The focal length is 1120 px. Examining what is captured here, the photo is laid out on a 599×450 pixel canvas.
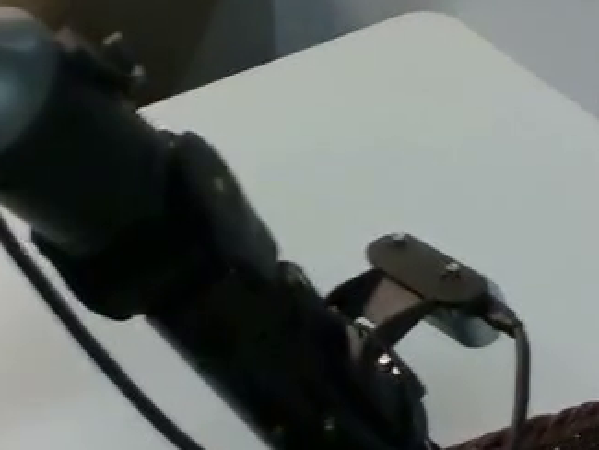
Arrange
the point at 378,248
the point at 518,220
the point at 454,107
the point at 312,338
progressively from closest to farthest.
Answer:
the point at 312,338
the point at 378,248
the point at 518,220
the point at 454,107

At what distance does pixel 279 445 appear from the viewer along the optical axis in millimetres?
466

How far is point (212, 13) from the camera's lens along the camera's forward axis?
4.875 ft

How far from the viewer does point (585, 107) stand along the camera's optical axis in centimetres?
92.5

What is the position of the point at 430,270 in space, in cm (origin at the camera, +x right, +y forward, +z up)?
(5.9, 50.9, -2.0)

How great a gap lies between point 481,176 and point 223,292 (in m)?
0.48

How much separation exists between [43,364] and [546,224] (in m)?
0.37

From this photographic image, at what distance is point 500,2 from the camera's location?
97.0cm

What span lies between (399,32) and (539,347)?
383 millimetres

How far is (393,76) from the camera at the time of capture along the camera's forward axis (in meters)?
0.96

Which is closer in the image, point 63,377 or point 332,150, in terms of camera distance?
point 63,377

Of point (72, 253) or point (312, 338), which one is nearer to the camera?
point (72, 253)

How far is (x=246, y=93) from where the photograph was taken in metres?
0.94

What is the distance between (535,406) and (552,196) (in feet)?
0.68

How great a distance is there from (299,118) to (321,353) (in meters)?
0.49

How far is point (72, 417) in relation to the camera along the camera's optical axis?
677 mm

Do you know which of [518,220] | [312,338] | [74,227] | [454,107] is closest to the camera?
[74,227]

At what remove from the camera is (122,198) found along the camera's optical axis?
1.243 feet

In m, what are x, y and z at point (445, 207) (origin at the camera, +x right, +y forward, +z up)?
(0.106, 0.829, 0.012)

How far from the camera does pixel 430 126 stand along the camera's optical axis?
2.967 feet

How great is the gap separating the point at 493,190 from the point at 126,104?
1.670 feet

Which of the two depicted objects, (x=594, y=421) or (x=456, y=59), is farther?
(x=456, y=59)

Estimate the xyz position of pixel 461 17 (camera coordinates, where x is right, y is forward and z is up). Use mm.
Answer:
(143, 1025, 183)
